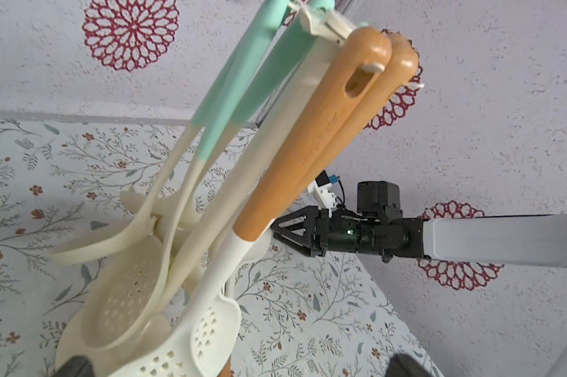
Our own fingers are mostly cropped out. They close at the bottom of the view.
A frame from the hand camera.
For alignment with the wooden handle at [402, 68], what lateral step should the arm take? 7.3 cm to the right
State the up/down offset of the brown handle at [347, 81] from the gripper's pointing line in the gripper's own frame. 5.4 cm up
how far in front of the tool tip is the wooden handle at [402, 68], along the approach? About 10.6 cm
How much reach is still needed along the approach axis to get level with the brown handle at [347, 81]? About 9.4 cm
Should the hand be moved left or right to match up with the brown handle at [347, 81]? Right
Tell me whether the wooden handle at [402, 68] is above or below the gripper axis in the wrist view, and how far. 5.8 cm up
